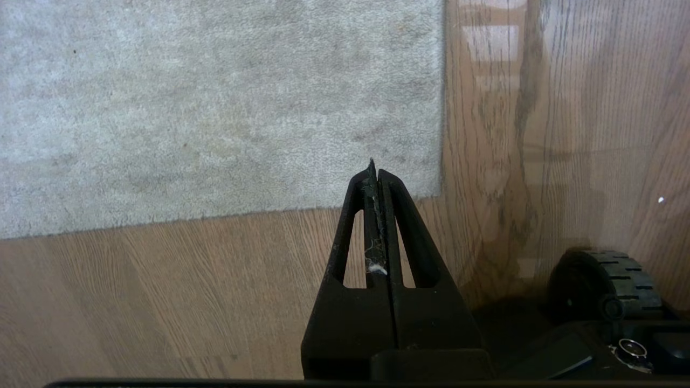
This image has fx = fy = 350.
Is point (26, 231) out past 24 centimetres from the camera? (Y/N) Y
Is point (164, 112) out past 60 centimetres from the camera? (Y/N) N
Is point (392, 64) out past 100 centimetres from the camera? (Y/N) N
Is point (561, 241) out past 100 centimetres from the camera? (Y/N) N
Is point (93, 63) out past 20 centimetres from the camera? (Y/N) Y
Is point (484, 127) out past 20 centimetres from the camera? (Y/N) Y
